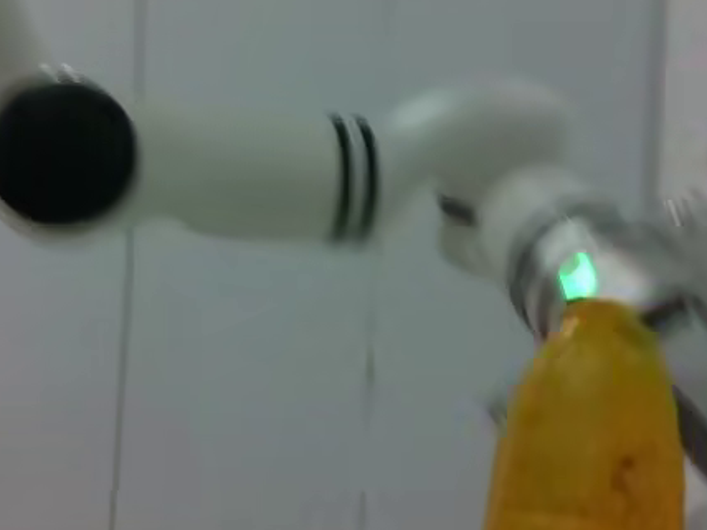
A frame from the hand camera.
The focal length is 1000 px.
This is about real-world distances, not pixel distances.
How long would a straight line from pixel (x=50, y=106) to pixel (x=580, y=88) be? Tell me briefly. Answer: Around 1.11 m.
From where this photo was taken, how far away is pixel (x=620, y=126)? Tell me briefly. Answer: 1.37 m from the camera.
Give the depth of pixel (x=283, y=304) relative to the camera. Tell me briefly. Answer: 1.38 m or so.
Distance of pixel (x=620, y=126) relative to pixel (x=276, y=335)? Answer in a sentence. Answer: That's roughly 0.55 m.
Pick the nearer of pixel (x=4, y=132) and pixel (x=580, y=88). Tell me briefly. Answer: Looks like pixel (x=4, y=132).
